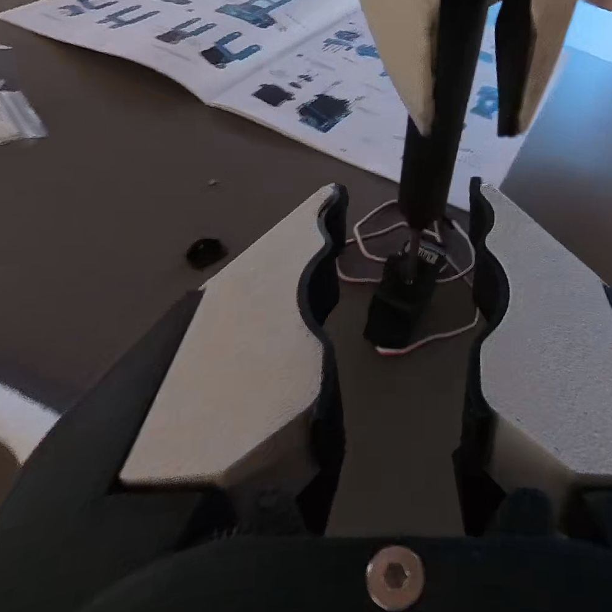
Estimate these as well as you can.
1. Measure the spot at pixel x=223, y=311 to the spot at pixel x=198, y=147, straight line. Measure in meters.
They're about 0.259m apart.
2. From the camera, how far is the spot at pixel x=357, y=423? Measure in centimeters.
Depth: 21.8cm.
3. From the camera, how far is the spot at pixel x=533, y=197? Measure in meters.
0.300m, roughly.
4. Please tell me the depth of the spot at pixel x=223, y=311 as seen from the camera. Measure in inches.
Approximately 3.8in.
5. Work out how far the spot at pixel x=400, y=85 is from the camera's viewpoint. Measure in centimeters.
It's about 10.0cm away.
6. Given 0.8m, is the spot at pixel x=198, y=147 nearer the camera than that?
yes
